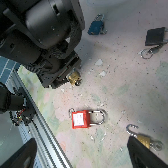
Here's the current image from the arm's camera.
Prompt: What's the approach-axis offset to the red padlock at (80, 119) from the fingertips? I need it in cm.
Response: 11.4

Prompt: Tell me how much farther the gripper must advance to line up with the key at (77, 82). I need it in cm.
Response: 20.1

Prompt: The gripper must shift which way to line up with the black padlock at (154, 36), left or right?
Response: right

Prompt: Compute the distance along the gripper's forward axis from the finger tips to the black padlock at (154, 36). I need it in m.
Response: 0.149

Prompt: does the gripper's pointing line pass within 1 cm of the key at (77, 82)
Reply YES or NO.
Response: NO.

